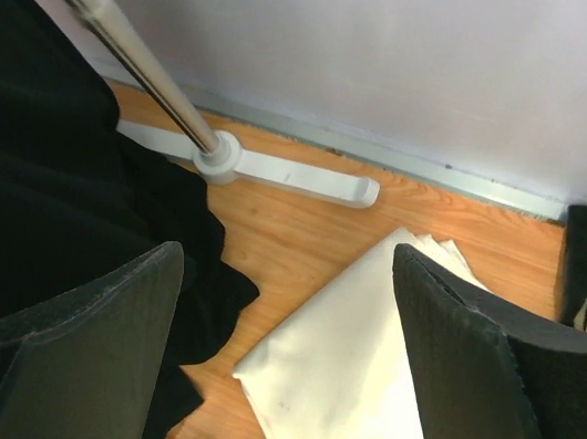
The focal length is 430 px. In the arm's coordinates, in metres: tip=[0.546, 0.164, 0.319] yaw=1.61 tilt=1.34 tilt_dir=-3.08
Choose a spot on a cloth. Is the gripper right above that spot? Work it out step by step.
Cloth: pixel (326, 380)
Going straight down, the gripper lands at: (334, 356)
Gap right in the picture ≈ -0.008 m
Gap up in the picture ≈ -0.022 m
Picture right, in the arm's axes = (cos(yaw), sin(yaw)) = (cos(1.61), sin(1.61)) = (-0.039, 0.999)
Picture up, in the arm's axes = (-sin(yaw), cos(yaw)) = (-0.999, -0.039)
Move = gap right · picture right + gap up · picture up = -0.008 · (-0.039, 0.999) + (-0.022) · (-0.999, -0.039) = (0.022, -0.007) m
Goal = tip + move = (0.546, 0.164) + (0.022, -0.007) = (0.568, 0.157) m
Distance to move = √(0.022² + (-0.007)²) = 0.023 m
Lined up (within 0.02 m)? 0.023 ≥ 0.02, so no
